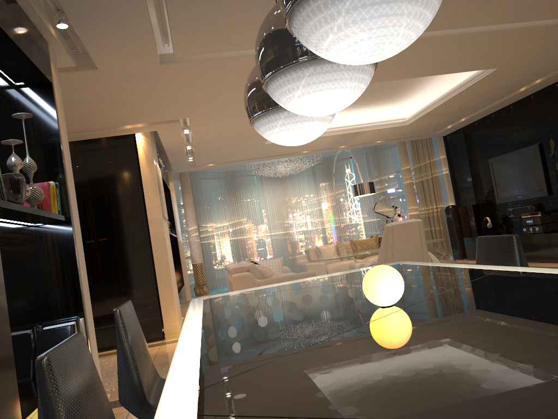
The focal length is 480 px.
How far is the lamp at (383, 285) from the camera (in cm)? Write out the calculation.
Edges: (383, 264), (383, 307)
Real span ≈ 13.0 cm
Apparent span = 307 − 264 = 43 px
Depth = focal length × real span / apparent span = 480 × 13.0 / 43 = 145.1 cm
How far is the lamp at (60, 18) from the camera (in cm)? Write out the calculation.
Edges: (58, 10), (64, 29)
Real span ≈ 13.7 cm
Apparent span = √((64 − 58)² + (29 − 10)²) = 20 px
Depth = focal length × real span / apparent span = 480 × 13.7 / 20 = 328.8 cm
